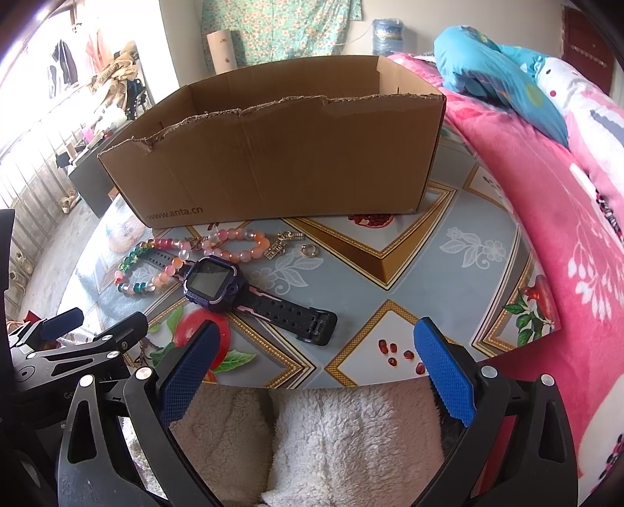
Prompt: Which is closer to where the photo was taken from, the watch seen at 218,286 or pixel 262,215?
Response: the watch seen at 218,286

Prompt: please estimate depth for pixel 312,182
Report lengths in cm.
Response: 19.7 cm

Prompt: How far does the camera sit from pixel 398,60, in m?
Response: 0.603 m

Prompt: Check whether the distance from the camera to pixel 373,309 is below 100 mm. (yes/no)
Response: no

